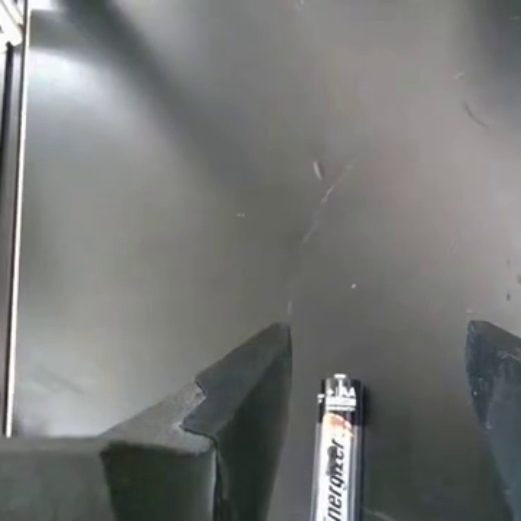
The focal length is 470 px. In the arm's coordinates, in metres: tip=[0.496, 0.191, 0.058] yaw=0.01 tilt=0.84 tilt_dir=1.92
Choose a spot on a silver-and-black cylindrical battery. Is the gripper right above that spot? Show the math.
Silver-and-black cylindrical battery: pixel (337, 442)
Going straight down, the gripper lands at: (418, 382)
Gap right in the image ≈ -0.024 m
Gap up in the image ≈ -0.019 m
Image right, in the arm's axes = (cos(yaw), sin(yaw)) = (cos(0.01), sin(0.01)) = (1.000, 0.010)
Image up, in the arm's axes = (-sin(yaw), cos(yaw)) = (-0.010, 1.000)
Move = gap right · image right + gap up · image up = -0.024 · (1.000, 0.010) + (-0.019) · (-0.010, 1.000) = (-0.024, -0.019) m
Goal = tip + move = (0.496, 0.191) + (-0.024, -0.019) = (0.472, 0.172) m
Distance to move = √((-0.024)² + (-0.019)²) = 0.031 m
Lined up (within 0.02 m)? 0.031 ≥ 0.02, so no
